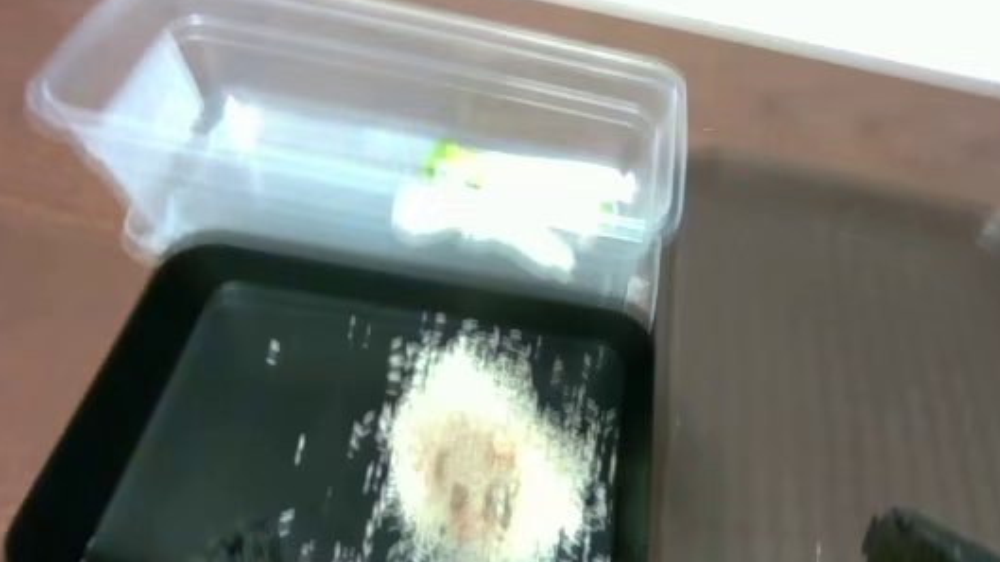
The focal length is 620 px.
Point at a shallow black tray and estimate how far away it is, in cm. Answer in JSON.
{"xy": [174, 466], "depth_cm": 31.0}
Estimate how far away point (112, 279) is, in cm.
36.0
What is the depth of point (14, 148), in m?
0.39
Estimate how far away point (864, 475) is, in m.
0.36
